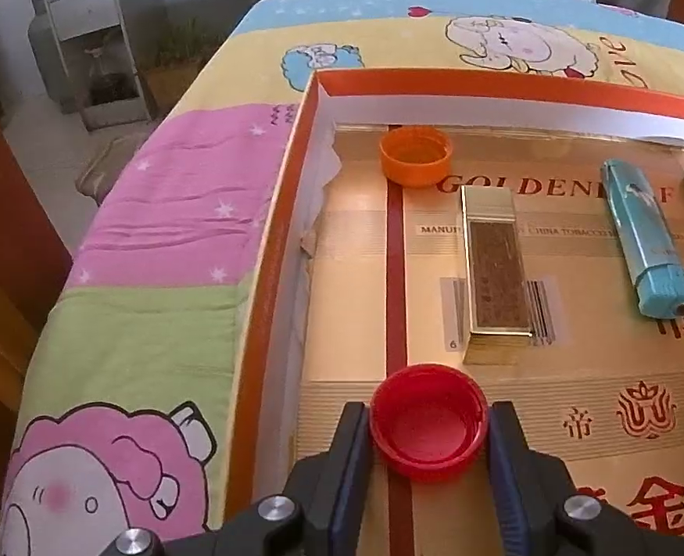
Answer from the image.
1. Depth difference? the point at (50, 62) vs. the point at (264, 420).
Around 151.4 centimeters.
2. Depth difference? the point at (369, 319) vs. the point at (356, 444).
Around 5.1 centimeters.
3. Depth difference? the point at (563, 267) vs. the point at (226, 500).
Around 6.6 centimeters.
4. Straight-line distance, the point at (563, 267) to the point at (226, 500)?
Around 13.4 centimeters.
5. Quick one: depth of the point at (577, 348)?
Around 13.8 centimeters.
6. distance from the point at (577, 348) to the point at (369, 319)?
Around 6.8 centimeters.
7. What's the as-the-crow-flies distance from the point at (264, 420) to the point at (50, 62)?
Around 219.3 centimeters.
